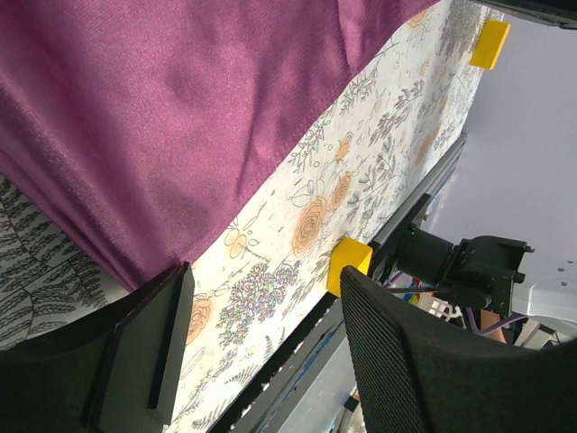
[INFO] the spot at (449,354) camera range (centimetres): 6.4
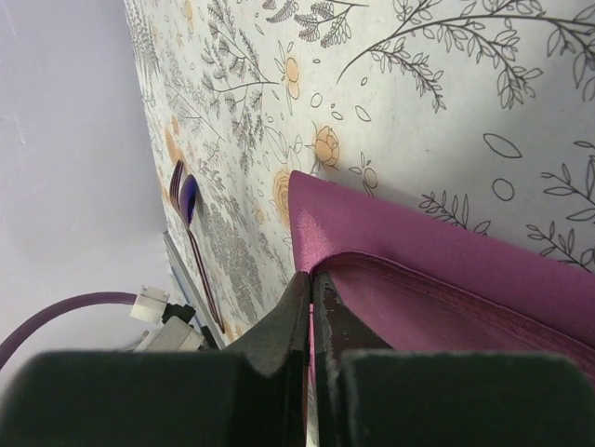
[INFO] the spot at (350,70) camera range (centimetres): 14.2
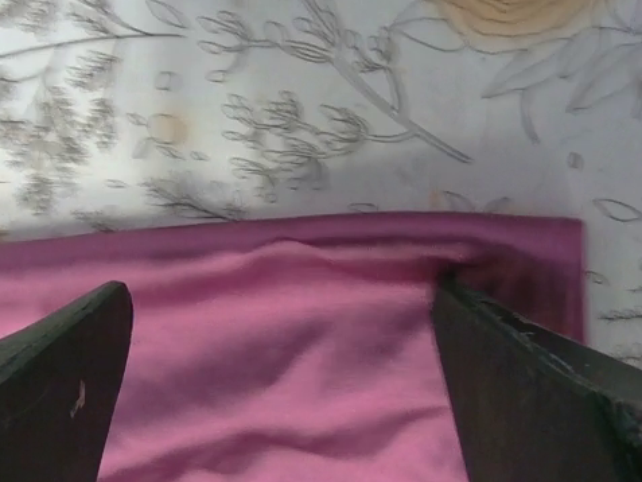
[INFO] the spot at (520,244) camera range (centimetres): 14.0
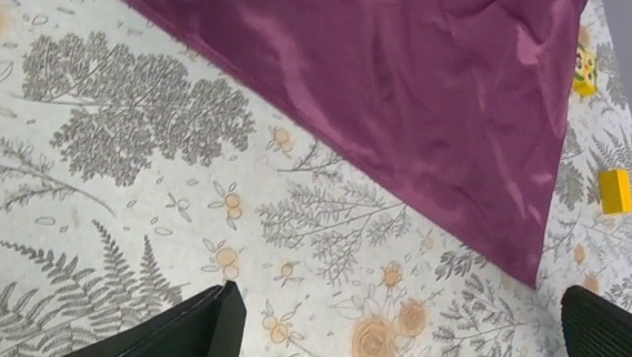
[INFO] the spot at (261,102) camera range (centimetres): 39.8
